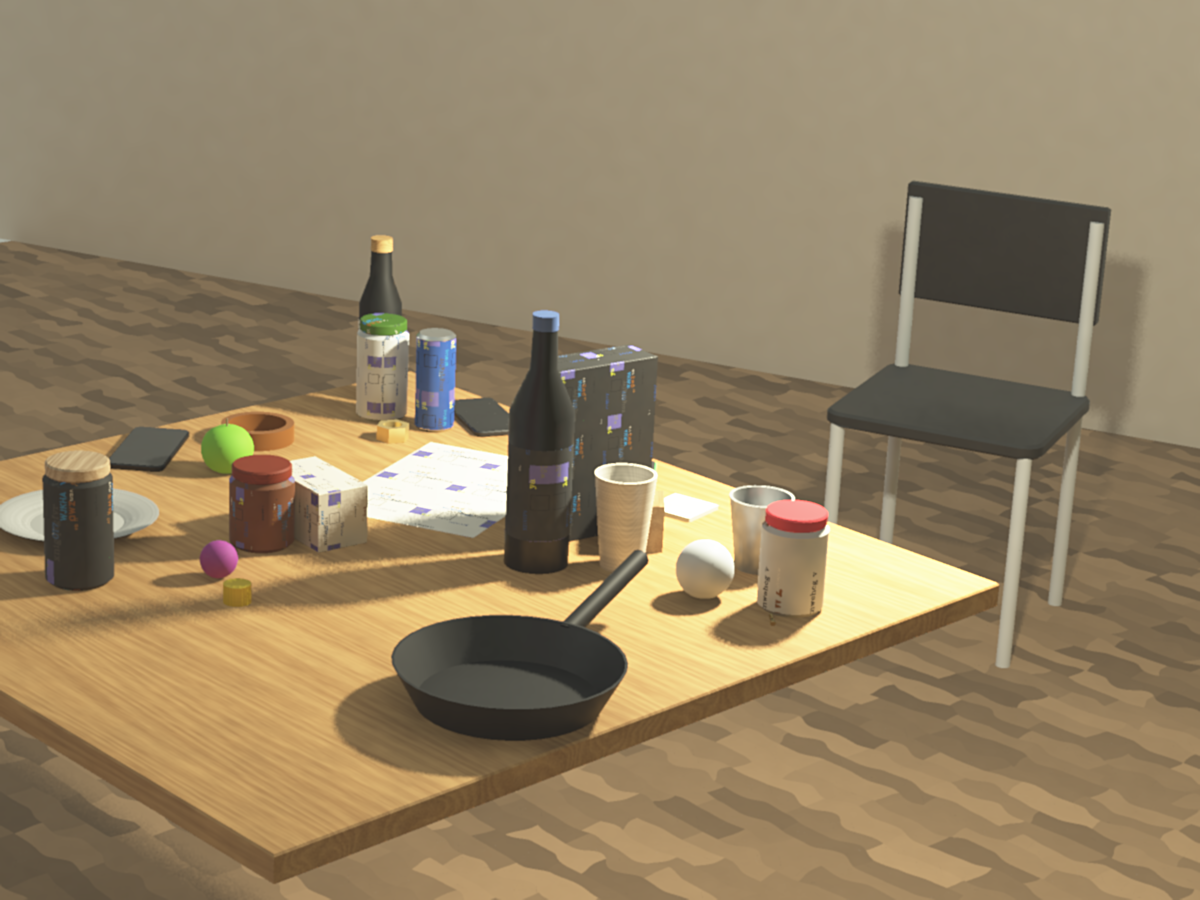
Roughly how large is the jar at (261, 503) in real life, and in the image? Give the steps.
Physical span ≈ 11.6 cm
Edge pixels: (261, 454), (261, 553)
Span in the image = 553 − 454 = 99 px
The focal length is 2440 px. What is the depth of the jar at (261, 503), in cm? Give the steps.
Distance = focal length × physical span ÷ span in the image = 2440 × 11.6 ÷ 99 = 285.9 cm
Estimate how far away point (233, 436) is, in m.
3.078
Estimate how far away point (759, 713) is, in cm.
453.8
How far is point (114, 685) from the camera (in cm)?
247.5
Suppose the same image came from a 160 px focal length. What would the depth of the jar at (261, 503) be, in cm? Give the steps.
Distance = focal length × physical span ÷ span in the image = 160 × 11.6 ÷ 99 = 18.7 cm
